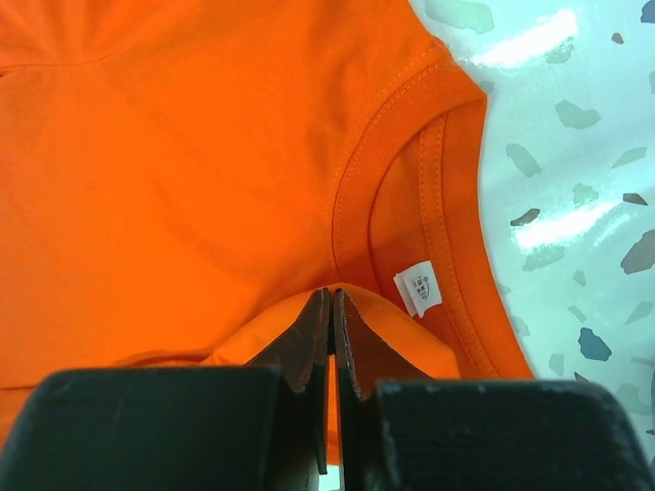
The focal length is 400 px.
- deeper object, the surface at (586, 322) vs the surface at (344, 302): surface at (586, 322)
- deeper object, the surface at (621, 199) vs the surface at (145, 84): surface at (145, 84)
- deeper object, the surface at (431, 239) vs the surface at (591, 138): surface at (431, 239)
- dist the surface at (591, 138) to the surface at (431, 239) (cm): 8.4
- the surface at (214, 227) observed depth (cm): 24.6
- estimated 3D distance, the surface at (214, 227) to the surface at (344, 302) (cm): 14.4
